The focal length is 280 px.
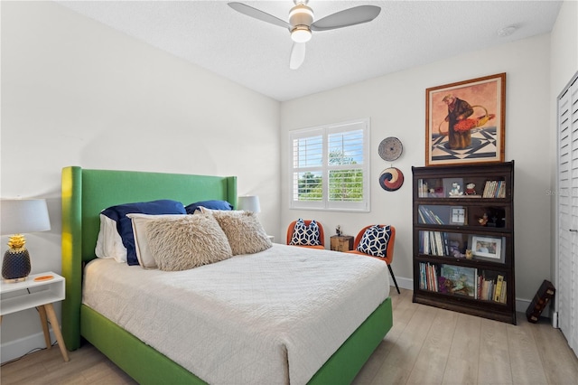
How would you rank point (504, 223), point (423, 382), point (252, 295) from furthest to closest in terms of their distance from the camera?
point (504, 223) → point (423, 382) → point (252, 295)

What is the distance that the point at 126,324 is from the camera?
1.74m

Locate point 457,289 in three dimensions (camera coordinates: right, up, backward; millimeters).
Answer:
(1705, -983, -2869)

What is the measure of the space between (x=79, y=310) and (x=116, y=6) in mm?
2398

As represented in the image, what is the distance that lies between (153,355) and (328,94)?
3682 millimetres

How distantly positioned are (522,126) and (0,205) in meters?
4.26

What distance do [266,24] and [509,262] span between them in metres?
3.07

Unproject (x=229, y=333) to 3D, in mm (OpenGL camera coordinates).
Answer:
(-259, -616, -1243)

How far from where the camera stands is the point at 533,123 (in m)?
2.74

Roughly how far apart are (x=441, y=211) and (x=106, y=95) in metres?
3.46

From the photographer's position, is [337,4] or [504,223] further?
[504,223]

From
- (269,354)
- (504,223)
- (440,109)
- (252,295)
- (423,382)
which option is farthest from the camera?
(440,109)

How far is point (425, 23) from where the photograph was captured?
8.16 ft

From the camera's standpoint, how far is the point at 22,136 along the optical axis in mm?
2088

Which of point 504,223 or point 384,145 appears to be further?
point 384,145

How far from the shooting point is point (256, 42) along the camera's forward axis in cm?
277

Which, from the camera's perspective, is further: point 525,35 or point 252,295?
point 525,35

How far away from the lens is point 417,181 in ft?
10.1

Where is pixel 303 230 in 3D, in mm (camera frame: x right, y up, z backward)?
(209, -525, -3969)

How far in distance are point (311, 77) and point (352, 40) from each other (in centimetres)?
94

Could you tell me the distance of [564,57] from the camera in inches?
87.0

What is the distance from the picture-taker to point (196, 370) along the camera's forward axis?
4.40 feet

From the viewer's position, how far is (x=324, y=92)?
163 inches
